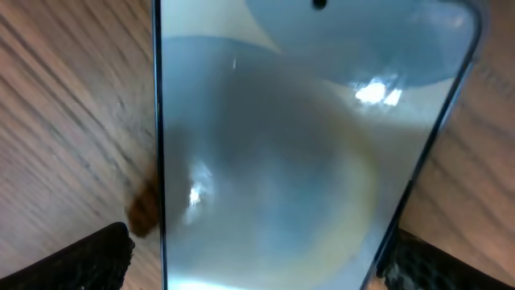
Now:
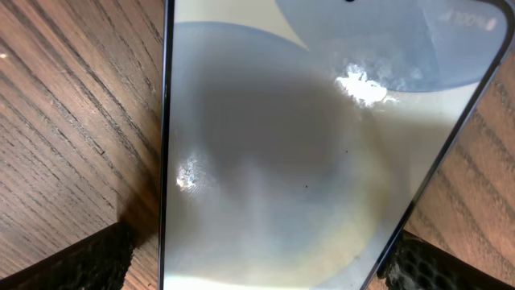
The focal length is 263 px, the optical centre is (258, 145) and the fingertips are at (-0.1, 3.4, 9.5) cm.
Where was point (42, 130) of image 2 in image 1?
[34, 149]
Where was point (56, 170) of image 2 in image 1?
[49, 183]
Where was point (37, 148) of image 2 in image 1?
[31, 164]
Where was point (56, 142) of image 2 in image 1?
[48, 159]
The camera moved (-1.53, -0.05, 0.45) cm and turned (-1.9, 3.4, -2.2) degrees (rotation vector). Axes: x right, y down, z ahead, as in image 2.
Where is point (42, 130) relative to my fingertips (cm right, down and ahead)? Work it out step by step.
Match in image 1: (34, 149)
Lens distortion: small
Without the rotation = (34, 149) rotated by (1.9, -3.4, 2.2) degrees = (6, 131)
Disparity in x = 6 - 42 = -36 px
Pixels from centre = 6 - 258 = -252 px
Depth = (focal length × move right - pixels from centre × move ahead) / disparity = (263 × (-1.53) - (-252) × 0.45) / (-36) = (-402.39 - (-113.4)) / (-36) = -288.99 / (-36) = 8.0 cm
Right of the camera = (x - centre x) × depth / focal length = (42 - 258) × 8.0 / 263 = -6.6 cm
Down from the camera = (y - centre y) × depth / focal length = (130 - 145) × 8.0 / 263 = -0.5 cm
Offset = (right, down, depth) - fingertips = (-6.6, -0.5, 8.0) - (-0.1, 3.4, 9.5) = (-6.5, -3.9, -1.5) cm
Between the fingers? no
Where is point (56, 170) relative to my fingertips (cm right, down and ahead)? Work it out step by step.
Match in image 1: (49, 183)
Lens distortion: small
Without the rotation = (49, 183) rotated by (1.9, -3.4, 2.2) degrees = (22, 167)
Disparity in x = 22 - 56 = -34 px
Pixels from centre = 22 - 258 = -236 px
Depth = (focal length × move right - pixels from centre × move ahead) / disparity = (263 × (-1.53) - (-236) × 0.45) / (-34) = (-402.39 - (-106.2)) / (-34) = -296.19 / (-34) = 8.7 cm
Right of the camera = (x - centre x) × depth / focal length = (56 - 258) × 8.7 / 263 = -6.7 cm
Down from the camera = (y - centre y) × depth / focal length = (170 - 145) × 8.7 / 263 = 0.8 cm
Offset = (right, down, depth) - fingertips = (-6.7, 0.8, 8.7) - (-0.1, 3.4, 9.5) = (-6.6, -2.6, -0.8) cm
Between the fingers? no
